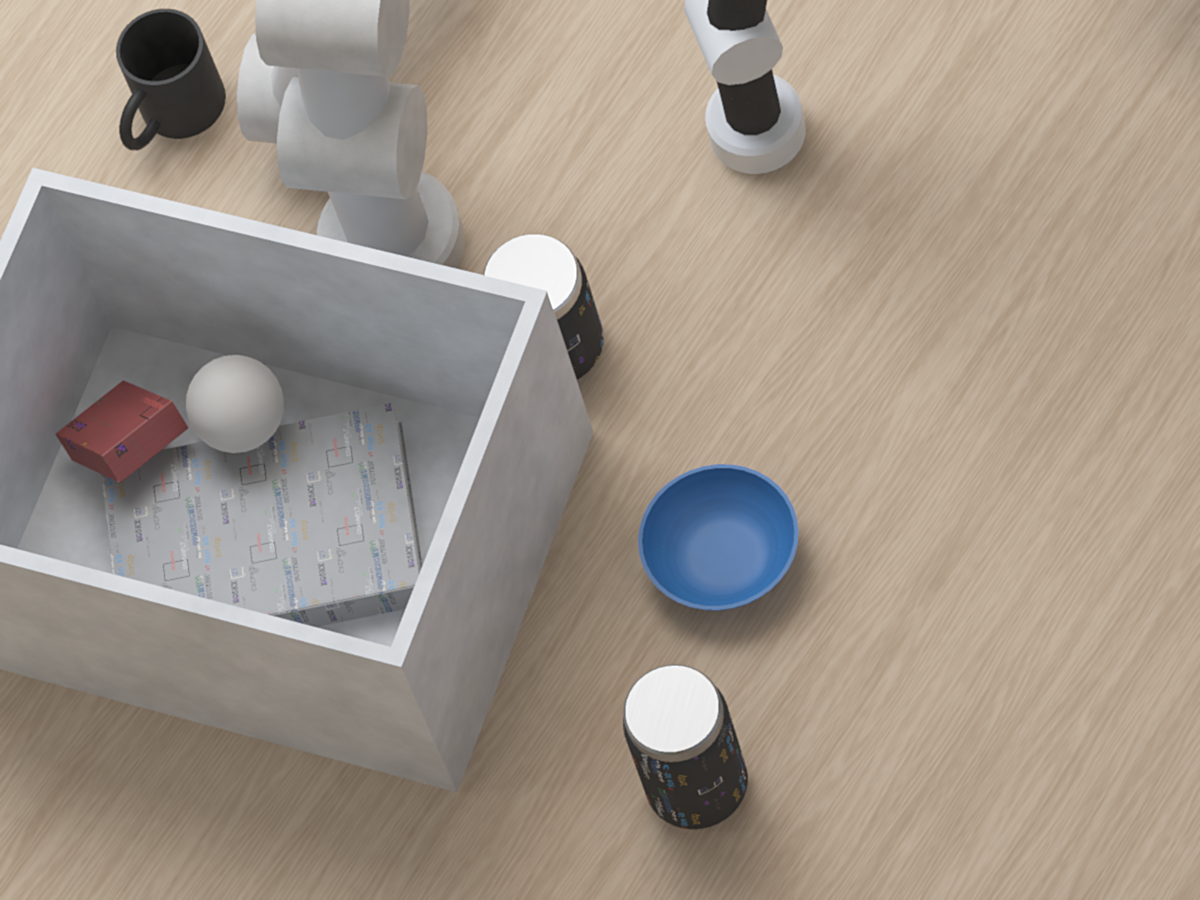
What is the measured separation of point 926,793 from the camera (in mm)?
3499

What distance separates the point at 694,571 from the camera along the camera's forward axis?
3.600 metres

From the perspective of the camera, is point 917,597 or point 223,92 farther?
point 223,92

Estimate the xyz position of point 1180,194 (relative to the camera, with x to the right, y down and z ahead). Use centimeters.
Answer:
(43.2, -19.0, 368.6)

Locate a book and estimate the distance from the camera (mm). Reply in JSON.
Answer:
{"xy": [277, 521], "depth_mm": 3633}

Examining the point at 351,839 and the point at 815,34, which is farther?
the point at 815,34

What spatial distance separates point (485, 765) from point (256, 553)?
23.6cm

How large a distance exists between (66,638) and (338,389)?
31.1 cm

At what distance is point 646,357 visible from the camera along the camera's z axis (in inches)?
145.30

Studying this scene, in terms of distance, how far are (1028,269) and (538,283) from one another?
0.370 m

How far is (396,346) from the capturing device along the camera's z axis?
11.876 feet

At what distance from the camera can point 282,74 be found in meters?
3.644

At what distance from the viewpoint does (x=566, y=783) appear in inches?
139.53

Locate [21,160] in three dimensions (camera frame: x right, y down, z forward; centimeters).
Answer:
(-45.0, -22.5, 385.1)

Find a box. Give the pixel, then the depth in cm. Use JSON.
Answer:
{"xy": [122, 431], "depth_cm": 363.8}

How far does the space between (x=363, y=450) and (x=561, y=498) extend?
0.152 m

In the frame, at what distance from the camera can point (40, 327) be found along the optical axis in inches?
143.16

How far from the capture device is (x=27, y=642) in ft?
11.737
